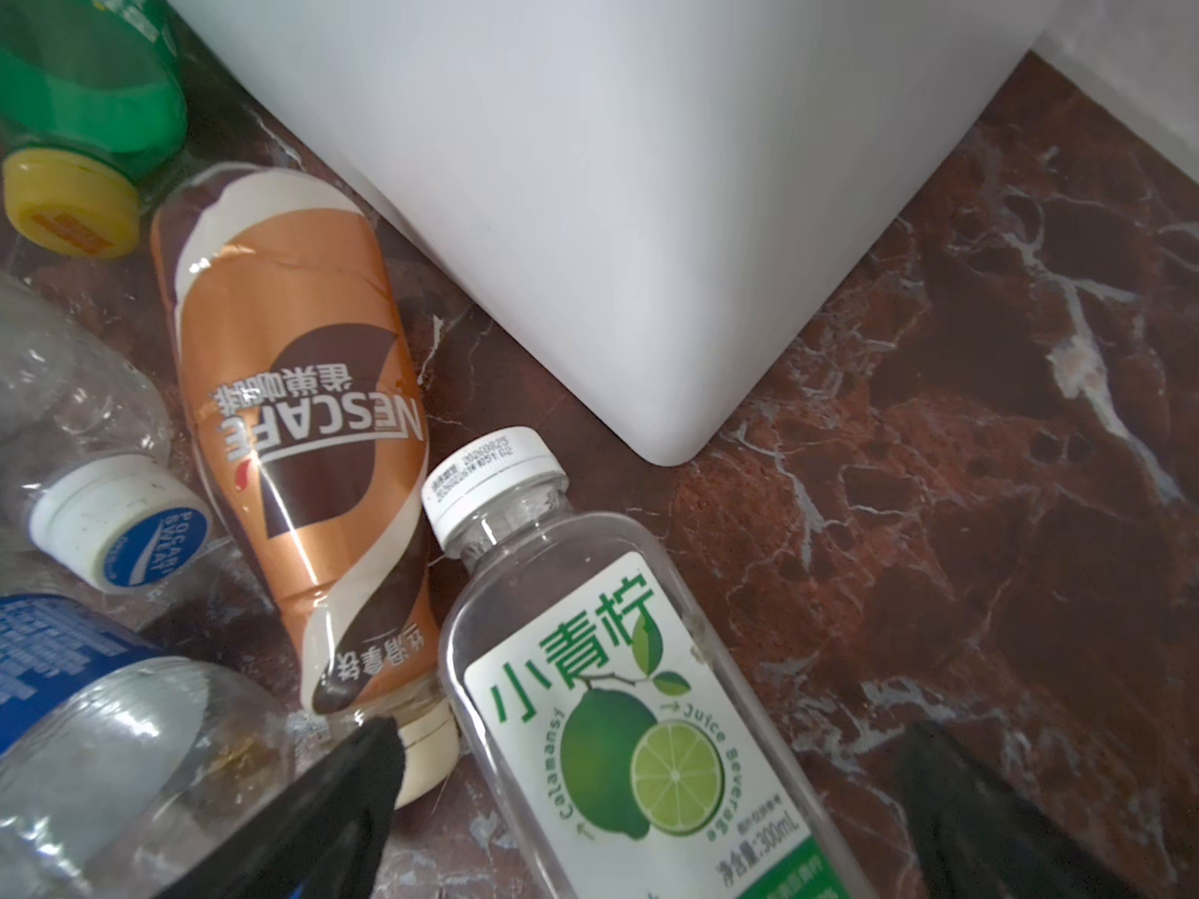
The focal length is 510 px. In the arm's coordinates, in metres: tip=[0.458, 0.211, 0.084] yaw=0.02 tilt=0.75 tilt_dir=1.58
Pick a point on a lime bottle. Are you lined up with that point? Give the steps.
Lime bottle: pixel (654, 794)
Where the gripper would land if it went straight down: (636, 710)
Offset right in the picture ≈ 0.005 m
Offset up in the picture ≈ -0.018 m
Picture right, in the arm's axes = (cos(yaw), sin(yaw)) = (cos(0.02), sin(0.02)) = (1.000, 0.020)
Picture up, in the arm's axes = (-sin(yaw), cos(yaw)) = (-0.020, 1.000)
Move = offset right · picture right + offset up · picture up = 0.005 · (1.000, 0.020) + (-0.018) · (-0.020, 1.000) = (0.005, -0.018) m
Target = tip + move = (0.458, 0.211) + (0.005, -0.018) = (0.463, 0.193) m
Distance to move = √(0.005² + (-0.018)²) = 0.019 m
Lined up (within 0.02 m)? 0.019 < 0.02, so yes
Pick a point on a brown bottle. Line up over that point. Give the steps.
Brown bottle: pixel (289, 341)
Where the gripper would land if it went straight down: (636, 710)
Offset right in the picture ≈ -0.088 m
Offset up in the picture ≈ 0.083 m
Picture right, in the arm's axes = (cos(yaw), sin(yaw)) = (cos(0.02), sin(0.02)) = (1.000, 0.020)
Picture up, in the arm's axes = (-sin(yaw), cos(yaw)) = (-0.020, 1.000)
Move = offset right · picture right + offset up · picture up = -0.088 · (1.000, 0.020) + 0.083 · (-0.020, 1.000) = (-0.090, 0.081) m
Target = tip + move = (0.458, 0.211) + (-0.090, 0.081) = (0.368, 0.292) m
Distance to move = √((-0.090)² + 0.081²) = 0.121 m
Lined up before moving (within 0.02 m)? 0.121 ≥ 0.02, so no
